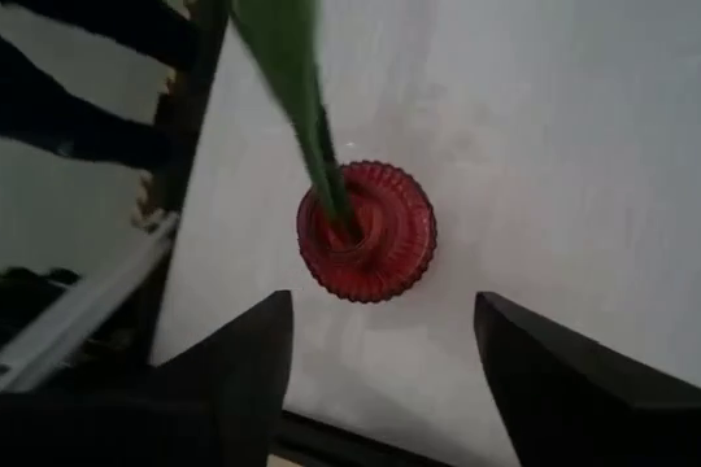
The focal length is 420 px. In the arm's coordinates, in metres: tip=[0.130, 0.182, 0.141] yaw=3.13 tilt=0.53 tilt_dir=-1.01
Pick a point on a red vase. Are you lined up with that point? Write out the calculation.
Red vase: at (369, 230)
Going straight down, the gripper lands at: (440, 285)
Offset right in the picture ≈ -0.016 m
Offset up in the picture ≈ 0.024 m
Picture right, in the arm's axes = (cos(yaw), sin(yaw)) = (cos(3.13), sin(3.13)) = (-1.000, 0.012)
Picture up, in the arm's axes = (-sin(yaw), cos(yaw)) = (-0.012, -1.000)
Move = offset right * picture right + offset up * picture up = -0.016 * (-1.000, 0.012) + 0.024 * (-0.012, -1.000) = (0.016, -0.024) m
Goal = tip + move = (0.130, 0.182) + (0.016, -0.024) = (0.146, 0.158) m
Distance to move = sqrt(0.016^2 + (-0.024)^2) = 0.029 m
Lined up (within 0.02 m)? 0.029 >= 0.02, so no
